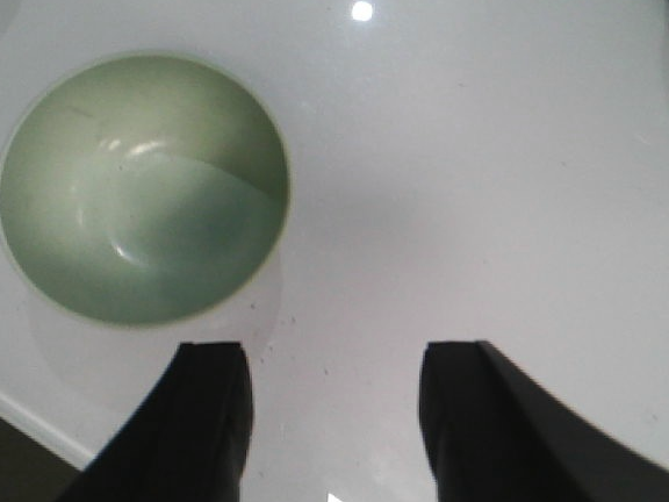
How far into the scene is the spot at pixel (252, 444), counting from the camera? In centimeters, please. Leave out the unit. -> 30.5
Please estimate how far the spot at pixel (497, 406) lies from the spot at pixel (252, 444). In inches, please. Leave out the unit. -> 9.3
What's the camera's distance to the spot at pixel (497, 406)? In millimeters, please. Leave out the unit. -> 93
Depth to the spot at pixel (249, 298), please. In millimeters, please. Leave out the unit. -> 315
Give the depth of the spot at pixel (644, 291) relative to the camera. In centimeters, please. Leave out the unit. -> 33.0
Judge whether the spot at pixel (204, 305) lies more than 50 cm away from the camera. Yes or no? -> No
